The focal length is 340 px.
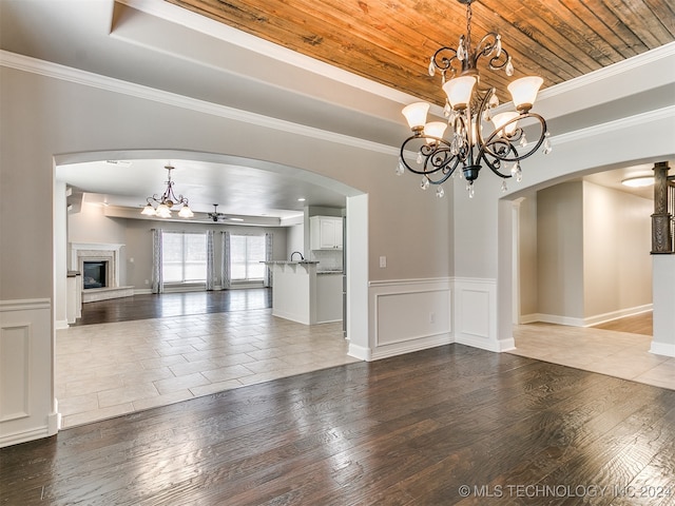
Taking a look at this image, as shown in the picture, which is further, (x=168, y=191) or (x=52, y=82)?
(x=168, y=191)

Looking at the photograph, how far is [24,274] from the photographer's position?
2322 millimetres

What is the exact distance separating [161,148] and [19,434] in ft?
7.34

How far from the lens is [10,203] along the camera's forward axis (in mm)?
2271

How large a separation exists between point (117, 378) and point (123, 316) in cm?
432

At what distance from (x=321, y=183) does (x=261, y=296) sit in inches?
299

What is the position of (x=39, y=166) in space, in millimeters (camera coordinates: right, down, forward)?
(-2047, -598, 2363)

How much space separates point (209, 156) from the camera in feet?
10.2

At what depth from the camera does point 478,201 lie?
4770 millimetres

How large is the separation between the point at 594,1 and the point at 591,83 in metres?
1.13

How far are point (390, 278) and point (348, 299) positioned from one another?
2.05 feet

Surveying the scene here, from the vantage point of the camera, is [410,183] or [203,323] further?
[203,323]

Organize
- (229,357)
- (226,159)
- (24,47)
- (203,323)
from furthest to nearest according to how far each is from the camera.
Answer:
(203,323) → (229,357) → (226,159) → (24,47)

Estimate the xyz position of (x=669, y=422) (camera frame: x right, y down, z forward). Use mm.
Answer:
(2465, 1258, 2557)

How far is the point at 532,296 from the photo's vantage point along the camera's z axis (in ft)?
22.0

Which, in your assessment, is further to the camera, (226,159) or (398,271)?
(398,271)

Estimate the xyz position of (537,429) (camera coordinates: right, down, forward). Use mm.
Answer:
(1439, 1272, 2477)

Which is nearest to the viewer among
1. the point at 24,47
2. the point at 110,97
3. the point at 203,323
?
the point at 24,47

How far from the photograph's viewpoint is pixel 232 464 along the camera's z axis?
2.08m

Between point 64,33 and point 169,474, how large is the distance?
2.69 meters

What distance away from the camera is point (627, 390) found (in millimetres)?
3184

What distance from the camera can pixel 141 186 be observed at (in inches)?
278

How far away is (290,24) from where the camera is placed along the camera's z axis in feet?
7.86
